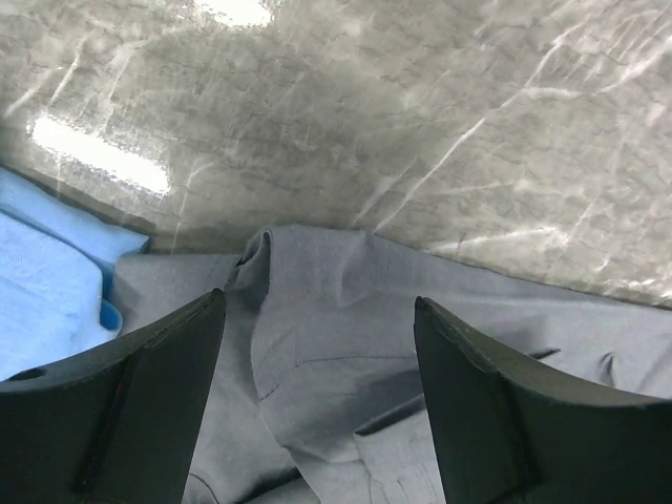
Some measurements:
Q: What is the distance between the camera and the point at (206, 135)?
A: Somewhere near 164 millimeters.
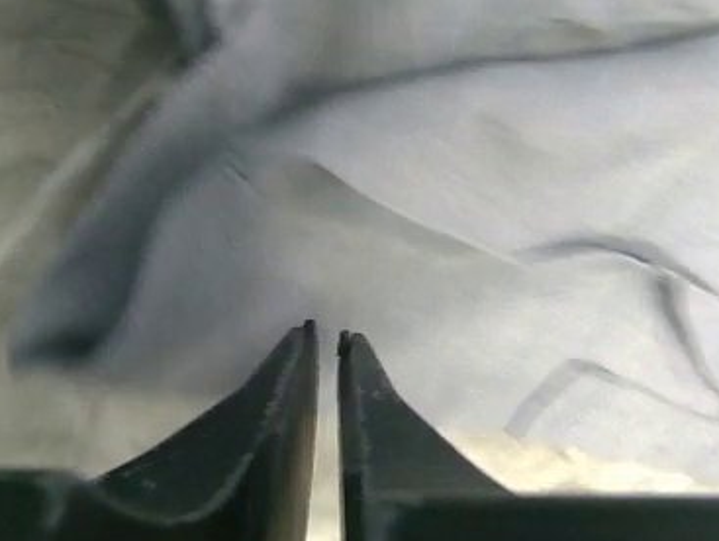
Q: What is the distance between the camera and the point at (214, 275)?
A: Somewhere near 154 millimeters.
